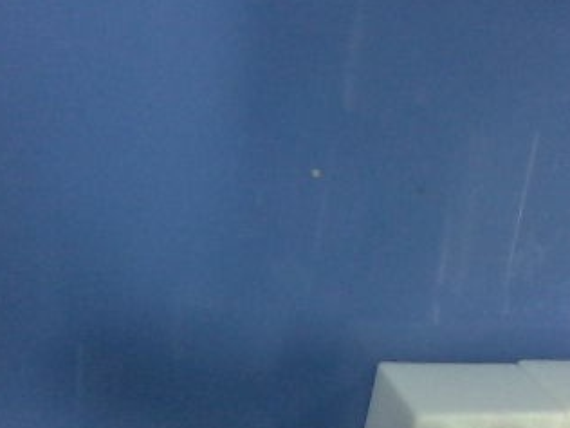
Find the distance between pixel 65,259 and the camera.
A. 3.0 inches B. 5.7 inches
B.
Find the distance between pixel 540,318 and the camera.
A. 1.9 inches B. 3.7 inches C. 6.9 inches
C.
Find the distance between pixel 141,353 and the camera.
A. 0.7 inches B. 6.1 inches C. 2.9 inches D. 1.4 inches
B.
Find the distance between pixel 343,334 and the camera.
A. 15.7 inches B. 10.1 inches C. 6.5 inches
C.
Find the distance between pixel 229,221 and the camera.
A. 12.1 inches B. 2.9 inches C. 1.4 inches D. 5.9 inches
D.
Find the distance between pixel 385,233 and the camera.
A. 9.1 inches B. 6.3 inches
B.
